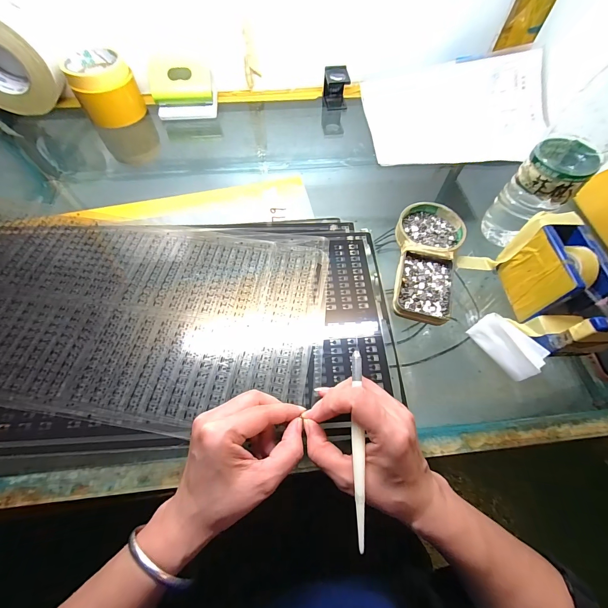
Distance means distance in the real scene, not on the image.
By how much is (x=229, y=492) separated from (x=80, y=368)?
0.689ft

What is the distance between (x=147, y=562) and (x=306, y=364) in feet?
0.63

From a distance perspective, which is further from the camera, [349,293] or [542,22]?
[542,22]

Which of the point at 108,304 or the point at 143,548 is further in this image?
the point at 108,304

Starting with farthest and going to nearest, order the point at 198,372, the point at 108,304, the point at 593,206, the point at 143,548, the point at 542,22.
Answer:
the point at 542,22
the point at 593,206
the point at 108,304
the point at 198,372
the point at 143,548

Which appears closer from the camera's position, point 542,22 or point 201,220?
point 201,220

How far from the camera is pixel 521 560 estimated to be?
23.1 centimetres

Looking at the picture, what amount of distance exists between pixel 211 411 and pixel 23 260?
336mm

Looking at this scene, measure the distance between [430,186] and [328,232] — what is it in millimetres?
562

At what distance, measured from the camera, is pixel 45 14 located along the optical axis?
17.97 inches

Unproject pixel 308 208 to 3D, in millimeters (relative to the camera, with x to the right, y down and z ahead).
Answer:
(6, -136, 420)

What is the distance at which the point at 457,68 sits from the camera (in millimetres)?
540

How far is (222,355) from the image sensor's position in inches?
12.29

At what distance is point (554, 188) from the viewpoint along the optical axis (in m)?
0.31

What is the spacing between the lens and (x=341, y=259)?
0.38m

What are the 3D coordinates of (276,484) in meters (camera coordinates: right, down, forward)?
(-0.020, 0.135, 0.221)

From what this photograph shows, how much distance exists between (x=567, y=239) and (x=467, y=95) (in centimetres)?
40.3

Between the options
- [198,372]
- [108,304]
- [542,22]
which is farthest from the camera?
[542,22]

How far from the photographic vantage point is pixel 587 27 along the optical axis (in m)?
0.46

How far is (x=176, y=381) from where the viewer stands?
11.77 inches

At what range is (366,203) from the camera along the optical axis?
0.73 m

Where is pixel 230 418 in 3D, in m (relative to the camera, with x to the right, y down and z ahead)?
(-0.056, 0.087, 0.227)

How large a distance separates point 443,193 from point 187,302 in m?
0.78
